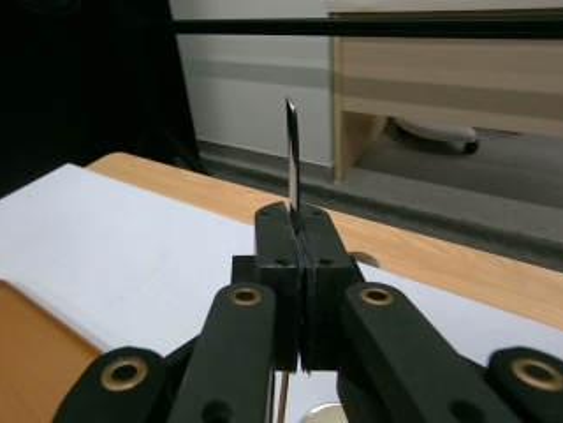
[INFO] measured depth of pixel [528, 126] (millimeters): 1182
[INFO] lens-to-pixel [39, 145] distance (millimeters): 1192
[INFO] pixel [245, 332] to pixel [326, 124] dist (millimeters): 1503
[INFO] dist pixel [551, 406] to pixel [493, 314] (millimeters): 334
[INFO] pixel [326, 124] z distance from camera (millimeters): 1509
